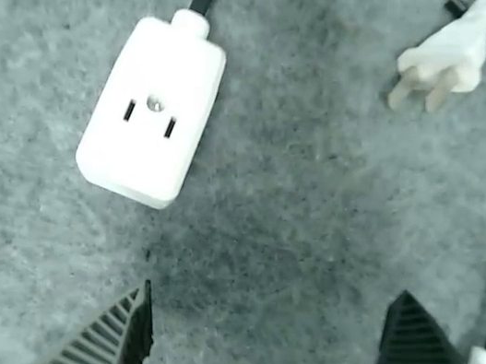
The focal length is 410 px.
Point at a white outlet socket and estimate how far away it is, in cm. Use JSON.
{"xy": [149, 111], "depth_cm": 11.3}
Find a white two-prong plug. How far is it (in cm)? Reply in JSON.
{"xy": [439, 64], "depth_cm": 13.2}
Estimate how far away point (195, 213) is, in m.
0.137
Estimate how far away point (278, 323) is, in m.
0.141
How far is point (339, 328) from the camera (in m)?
0.144
